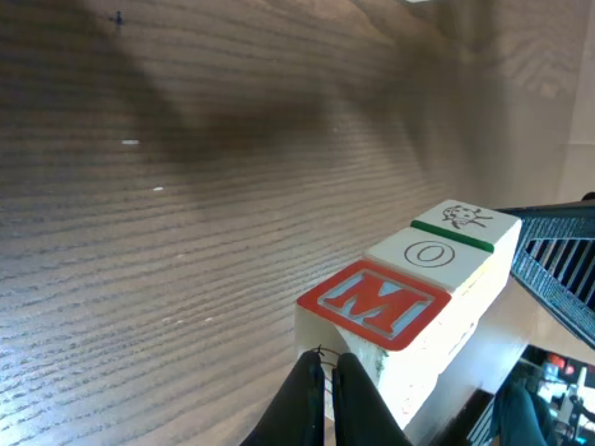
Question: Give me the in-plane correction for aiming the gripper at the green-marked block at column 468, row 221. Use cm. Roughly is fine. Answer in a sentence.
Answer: 5 cm to the right and 1 cm up should do it.

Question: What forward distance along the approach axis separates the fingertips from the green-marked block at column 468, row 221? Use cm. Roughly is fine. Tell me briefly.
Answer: Around 6 cm to go.

